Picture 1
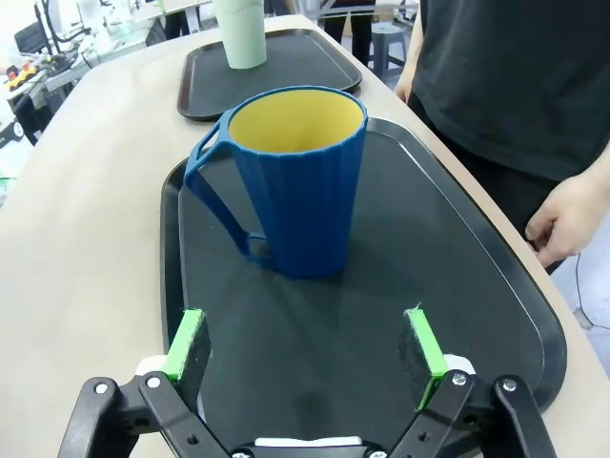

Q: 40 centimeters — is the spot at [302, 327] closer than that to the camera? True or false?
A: True
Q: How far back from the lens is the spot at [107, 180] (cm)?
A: 37 centimeters
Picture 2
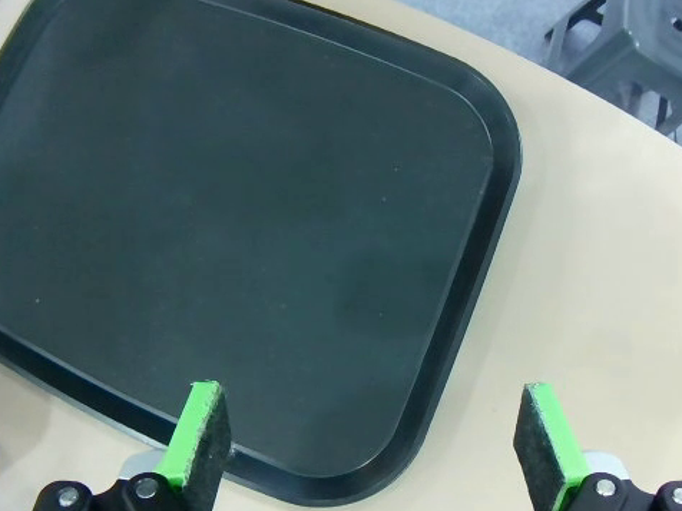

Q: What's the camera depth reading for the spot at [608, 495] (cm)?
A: 9 centimeters
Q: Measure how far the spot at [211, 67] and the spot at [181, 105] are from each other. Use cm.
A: 3 centimeters
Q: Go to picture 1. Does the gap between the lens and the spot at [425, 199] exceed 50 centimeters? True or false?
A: False
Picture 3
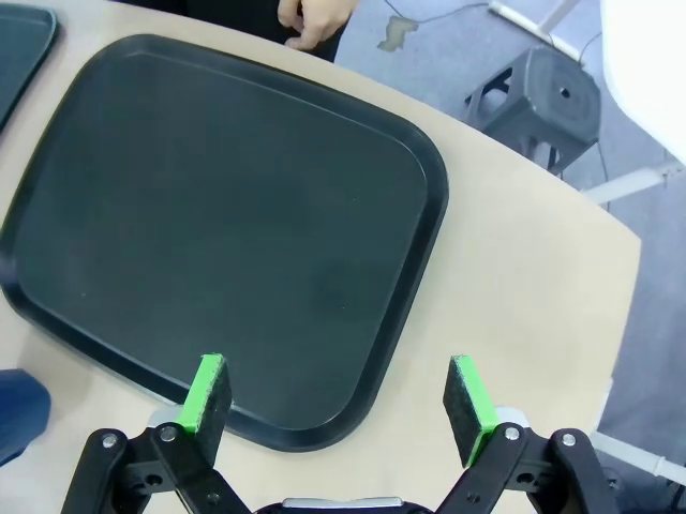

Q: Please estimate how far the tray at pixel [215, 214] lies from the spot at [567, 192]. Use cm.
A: 31 centimeters
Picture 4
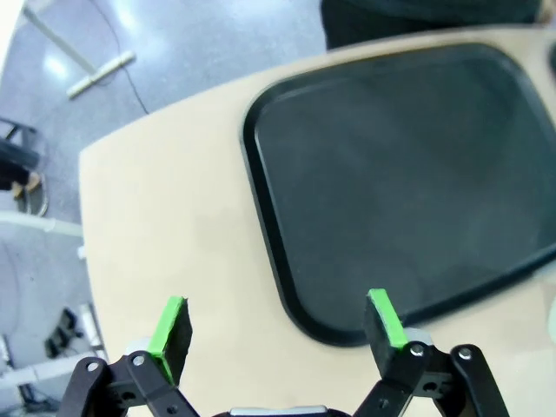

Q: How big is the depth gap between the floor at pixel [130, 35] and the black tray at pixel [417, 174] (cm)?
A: 122 centimeters
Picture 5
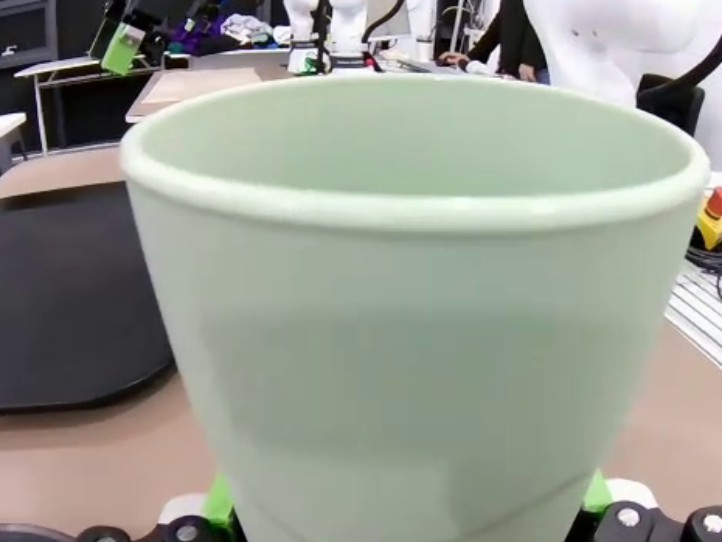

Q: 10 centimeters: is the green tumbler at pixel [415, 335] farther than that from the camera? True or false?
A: False
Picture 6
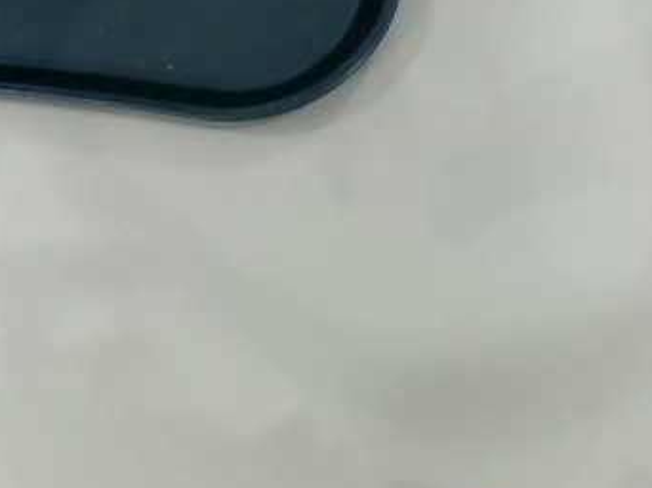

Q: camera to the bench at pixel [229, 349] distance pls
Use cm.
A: 24 centimeters
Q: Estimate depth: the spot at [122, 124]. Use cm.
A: 25 centimeters
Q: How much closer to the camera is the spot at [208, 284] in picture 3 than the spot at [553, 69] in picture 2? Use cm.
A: 85 centimeters
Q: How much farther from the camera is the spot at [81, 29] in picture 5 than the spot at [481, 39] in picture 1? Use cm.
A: 342 centimeters
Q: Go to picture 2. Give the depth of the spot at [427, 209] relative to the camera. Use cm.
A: 29 centimeters
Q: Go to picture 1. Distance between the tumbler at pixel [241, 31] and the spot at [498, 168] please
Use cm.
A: 43 centimeters
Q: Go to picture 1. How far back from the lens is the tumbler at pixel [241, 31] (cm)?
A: 48 centimeters
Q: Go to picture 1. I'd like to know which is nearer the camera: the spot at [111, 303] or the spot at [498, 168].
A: The spot at [111, 303]
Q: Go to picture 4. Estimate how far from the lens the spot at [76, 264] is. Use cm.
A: 124 centimeters
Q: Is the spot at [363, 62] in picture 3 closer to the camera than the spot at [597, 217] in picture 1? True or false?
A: False
